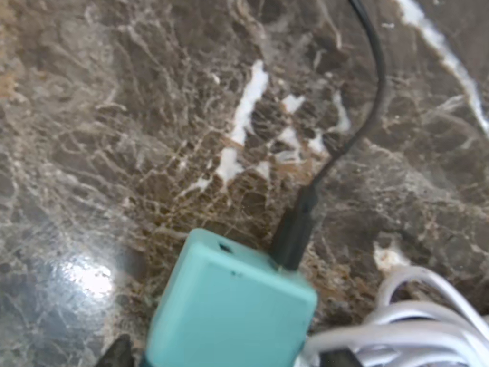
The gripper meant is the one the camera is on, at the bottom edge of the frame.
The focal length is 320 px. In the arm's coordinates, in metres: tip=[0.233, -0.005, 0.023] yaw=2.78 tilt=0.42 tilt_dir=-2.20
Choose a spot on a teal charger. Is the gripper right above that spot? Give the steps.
Teal charger: at (237, 308)
Where the gripper would land: (222, 361)
Error right in the image ≈ 0.002 m
Error up in the image ≈ 0.022 m
Image right, in the arm's axes = (cos(yaw), sin(yaw)) = (cos(2.78), sin(2.78)) = (-0.935, 0.354)
Image up, in the arm's axes = (-sin(yaw), cos(yaw)) = (-0.354, -0.935)
Move = error right * image right + error up * image up = 0.002 * (-0.935, 0.354) + 0.022 * (-0.354, -0.935) = (-0.010, -0.020) m
Goal = tip + move = (0.233, -0.005) + (-0.010, -0.020) = (0.223, -0.025) m
Length of the move = sqrt((-0.010)^2 + (-0.020)^2) = 0.022 m
Lined up (within 0.02 m)? 0.022 >= 0.02, so no
